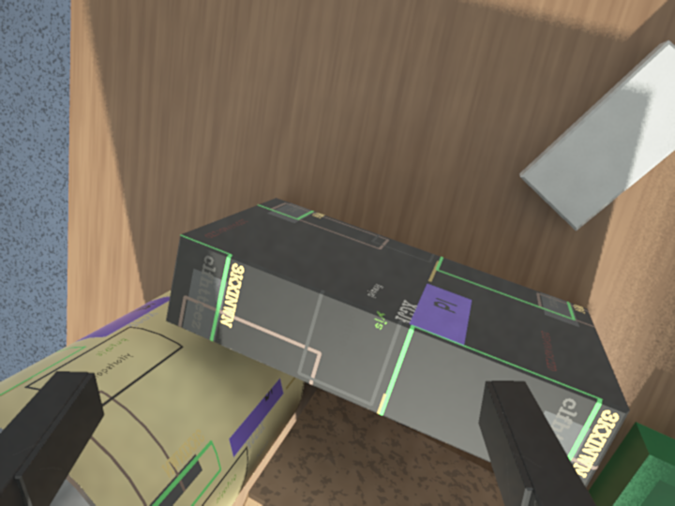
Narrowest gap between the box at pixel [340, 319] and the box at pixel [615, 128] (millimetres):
24
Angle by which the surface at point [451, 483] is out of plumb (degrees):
0
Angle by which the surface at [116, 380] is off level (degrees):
90
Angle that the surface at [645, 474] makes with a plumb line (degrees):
90
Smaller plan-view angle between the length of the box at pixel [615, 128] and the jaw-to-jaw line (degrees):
49
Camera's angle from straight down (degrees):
23
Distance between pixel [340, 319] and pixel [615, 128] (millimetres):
95
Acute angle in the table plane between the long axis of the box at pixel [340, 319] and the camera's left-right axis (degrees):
16
